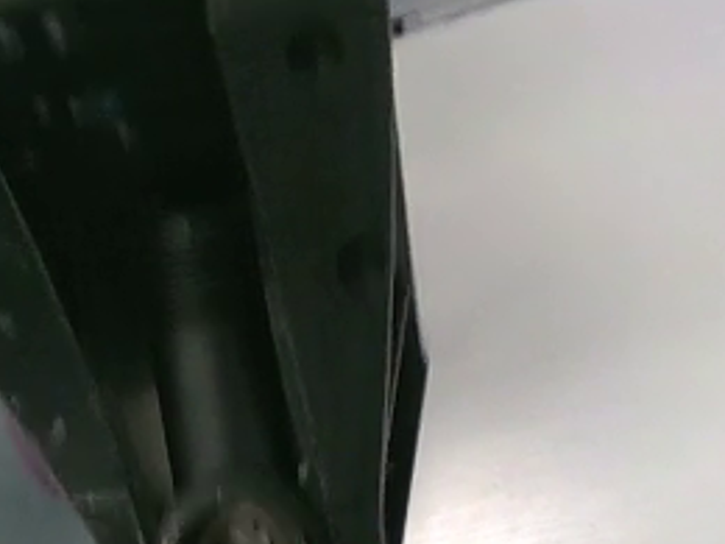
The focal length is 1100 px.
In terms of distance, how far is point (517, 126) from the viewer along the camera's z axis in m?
0.641

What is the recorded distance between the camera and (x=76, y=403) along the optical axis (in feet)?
0.519

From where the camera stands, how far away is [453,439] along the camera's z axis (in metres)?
0.531

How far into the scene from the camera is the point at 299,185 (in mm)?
150

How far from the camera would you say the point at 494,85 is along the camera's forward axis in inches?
26.12

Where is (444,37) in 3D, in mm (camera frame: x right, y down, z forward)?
(48, -139, 698)

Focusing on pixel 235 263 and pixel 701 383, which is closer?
pixel 235 263

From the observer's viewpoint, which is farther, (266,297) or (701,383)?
(701,383)

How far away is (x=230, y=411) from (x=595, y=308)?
417 millimetres

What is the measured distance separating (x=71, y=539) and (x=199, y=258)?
411mm

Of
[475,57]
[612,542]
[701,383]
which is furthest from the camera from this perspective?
[475,57]

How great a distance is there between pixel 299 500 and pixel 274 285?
3.2cm

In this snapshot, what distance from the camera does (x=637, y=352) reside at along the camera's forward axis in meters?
0.537

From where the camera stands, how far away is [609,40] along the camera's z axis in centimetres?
66.4

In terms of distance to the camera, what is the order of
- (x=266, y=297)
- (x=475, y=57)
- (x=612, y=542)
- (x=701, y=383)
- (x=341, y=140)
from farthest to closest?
1. (x=475, y=57)
2. (x=701, y=383)
3. (x=612, y=542)
4. (x=266, y=297)
5. (x=341, y=140)

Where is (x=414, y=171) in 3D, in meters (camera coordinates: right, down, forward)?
(0.028, -0.055, 0.639)

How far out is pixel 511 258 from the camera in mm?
588

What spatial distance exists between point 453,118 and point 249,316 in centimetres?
50.0

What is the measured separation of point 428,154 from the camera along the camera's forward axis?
64.4cm

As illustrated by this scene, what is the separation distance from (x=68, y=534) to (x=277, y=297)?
429 millimetres

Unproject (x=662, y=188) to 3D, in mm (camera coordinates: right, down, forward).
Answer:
(154, -41, 592)

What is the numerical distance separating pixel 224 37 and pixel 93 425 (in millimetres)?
60

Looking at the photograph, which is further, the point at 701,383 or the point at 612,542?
the point at 701,383
